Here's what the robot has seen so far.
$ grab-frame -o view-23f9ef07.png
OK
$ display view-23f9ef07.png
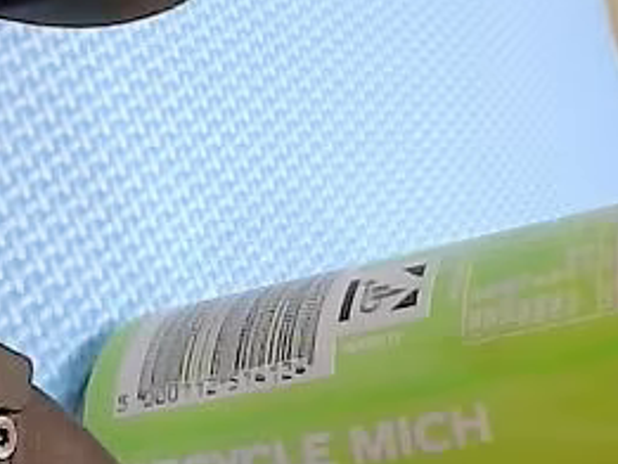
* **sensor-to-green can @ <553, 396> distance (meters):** 0.21
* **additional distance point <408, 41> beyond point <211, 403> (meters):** 0.19
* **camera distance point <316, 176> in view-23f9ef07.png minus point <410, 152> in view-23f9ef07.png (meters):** -0.06
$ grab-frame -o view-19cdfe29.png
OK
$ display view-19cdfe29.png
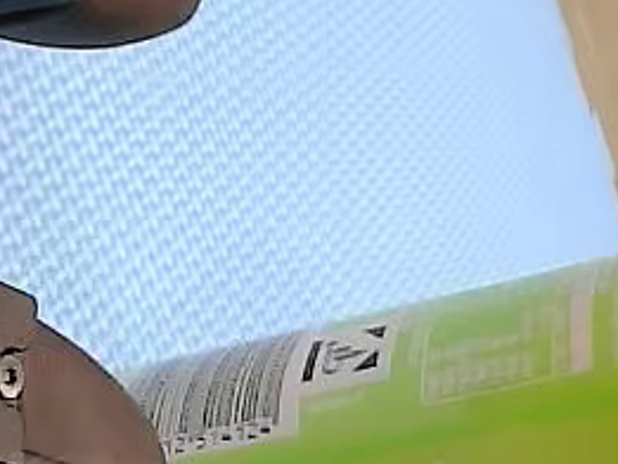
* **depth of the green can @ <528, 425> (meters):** 0.22
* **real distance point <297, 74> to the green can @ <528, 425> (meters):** 0.19
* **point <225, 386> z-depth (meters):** 0.25
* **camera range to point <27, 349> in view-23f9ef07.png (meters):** 0.25
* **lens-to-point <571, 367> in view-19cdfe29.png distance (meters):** 0.22
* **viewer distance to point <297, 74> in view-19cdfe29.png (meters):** 0.39
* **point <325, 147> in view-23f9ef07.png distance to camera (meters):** 0.37
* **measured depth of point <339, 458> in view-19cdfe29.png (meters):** 0.23
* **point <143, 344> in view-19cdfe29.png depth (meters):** 0.30
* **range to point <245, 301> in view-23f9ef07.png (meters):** 0.25
